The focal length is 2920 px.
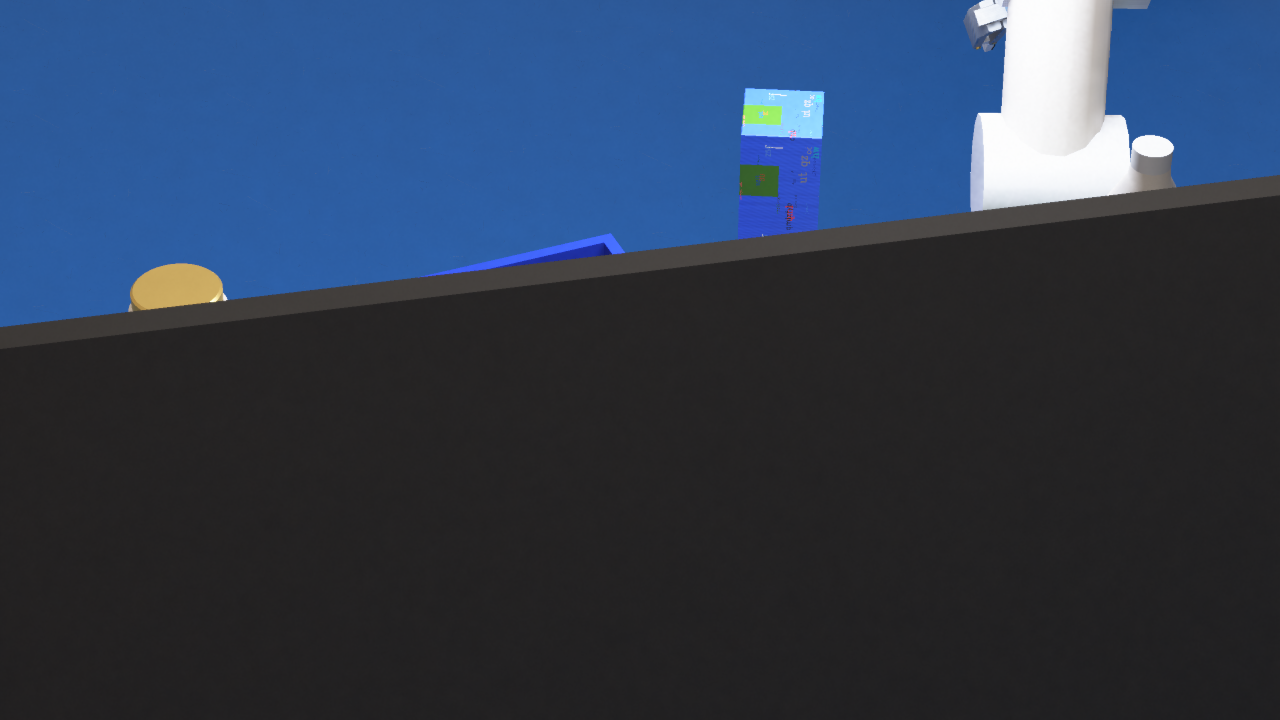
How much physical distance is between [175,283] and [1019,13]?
2.320ft

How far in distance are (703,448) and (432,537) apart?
164mm

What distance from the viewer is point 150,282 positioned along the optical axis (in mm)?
2349

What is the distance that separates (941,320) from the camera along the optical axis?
1662 mm

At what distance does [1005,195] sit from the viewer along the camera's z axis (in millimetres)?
2328

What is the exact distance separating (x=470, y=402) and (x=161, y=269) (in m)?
0.802

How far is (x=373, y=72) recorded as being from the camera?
429.9cm

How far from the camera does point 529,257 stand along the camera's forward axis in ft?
7.761

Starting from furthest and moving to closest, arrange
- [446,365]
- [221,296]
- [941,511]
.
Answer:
[221,296] > [941,511] > [446,365]

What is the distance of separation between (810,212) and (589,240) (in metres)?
0.182

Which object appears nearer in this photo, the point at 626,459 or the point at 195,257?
the point at 626,459

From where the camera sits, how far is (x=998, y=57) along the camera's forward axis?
434.5cm

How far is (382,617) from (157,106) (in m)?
2.627

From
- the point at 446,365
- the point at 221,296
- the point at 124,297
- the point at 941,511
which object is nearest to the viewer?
the point at 446,365

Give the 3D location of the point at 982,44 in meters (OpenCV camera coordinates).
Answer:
(0.302, -0.278, 2.575)

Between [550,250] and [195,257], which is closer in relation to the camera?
[550,250]

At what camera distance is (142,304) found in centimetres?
232.4

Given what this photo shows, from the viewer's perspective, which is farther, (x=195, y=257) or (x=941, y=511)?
(x=195, y=257)

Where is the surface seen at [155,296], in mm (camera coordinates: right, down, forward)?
(-387, -51, 2333)

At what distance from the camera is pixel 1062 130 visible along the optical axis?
231.8cm

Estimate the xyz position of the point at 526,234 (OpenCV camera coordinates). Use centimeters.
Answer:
(-15.4, -17.0, 395.9)

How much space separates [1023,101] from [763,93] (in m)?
0.218

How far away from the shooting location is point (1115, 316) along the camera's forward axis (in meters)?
1.688
